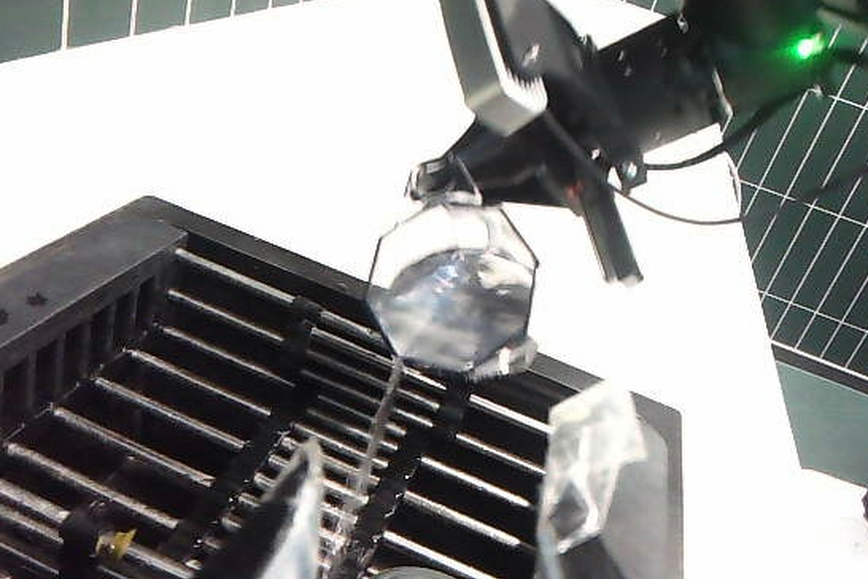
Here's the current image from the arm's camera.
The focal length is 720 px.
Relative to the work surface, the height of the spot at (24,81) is 46 mm.
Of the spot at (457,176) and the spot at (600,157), the spot at (600,157) is higher.
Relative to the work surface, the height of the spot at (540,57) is 226 mm.
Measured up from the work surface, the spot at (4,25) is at 82 mm.
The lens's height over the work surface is 287 mm.
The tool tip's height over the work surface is 212 mm.
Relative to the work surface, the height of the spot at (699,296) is 0 mm.
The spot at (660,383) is 0 mm above the work surface.
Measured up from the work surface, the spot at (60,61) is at 50 mm.
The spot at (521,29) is 233 mm above the work surface.
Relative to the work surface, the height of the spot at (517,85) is 217 mm.
